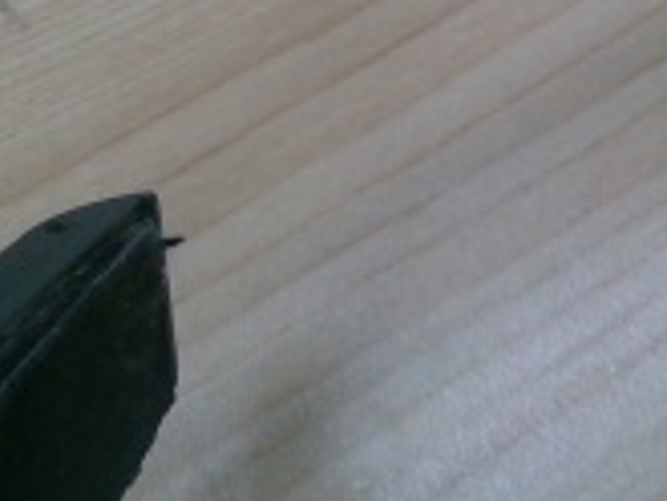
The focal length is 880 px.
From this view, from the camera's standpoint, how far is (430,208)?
0.13 meters

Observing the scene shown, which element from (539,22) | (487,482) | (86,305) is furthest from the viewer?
(539,22)

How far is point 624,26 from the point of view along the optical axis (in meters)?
0.14

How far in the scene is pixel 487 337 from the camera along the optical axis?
0.12m

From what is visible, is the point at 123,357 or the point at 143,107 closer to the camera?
the point at 123,357

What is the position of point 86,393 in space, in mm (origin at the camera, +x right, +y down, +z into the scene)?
(-21, 12, 81)

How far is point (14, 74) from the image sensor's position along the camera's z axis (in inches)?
6.11

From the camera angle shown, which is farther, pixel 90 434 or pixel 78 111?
pixel 78 111

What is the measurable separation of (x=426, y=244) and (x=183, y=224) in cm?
3.7

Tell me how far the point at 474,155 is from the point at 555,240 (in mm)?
19

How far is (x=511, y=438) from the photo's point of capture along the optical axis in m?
0.12

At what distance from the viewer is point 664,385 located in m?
0.11

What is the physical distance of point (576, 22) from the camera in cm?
13.8

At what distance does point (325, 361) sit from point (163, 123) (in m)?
0.05

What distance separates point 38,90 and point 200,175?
3.4cm

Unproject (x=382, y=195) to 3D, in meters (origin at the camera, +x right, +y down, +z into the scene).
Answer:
(0.008, -0.008, 0.132)

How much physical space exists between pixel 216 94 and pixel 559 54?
0.06m

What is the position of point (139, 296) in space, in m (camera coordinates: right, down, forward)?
(-0.018, 0.004, 0.089)

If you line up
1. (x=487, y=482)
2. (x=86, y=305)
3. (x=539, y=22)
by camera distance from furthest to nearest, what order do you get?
(x=539, y=22) → (x=487, y=482) → (x=86, y=305)

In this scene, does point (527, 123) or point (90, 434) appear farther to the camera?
point (527, 123)

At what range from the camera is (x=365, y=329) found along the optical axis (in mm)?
125

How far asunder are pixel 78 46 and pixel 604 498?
11.2 cm

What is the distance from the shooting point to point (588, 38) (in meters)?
0.14
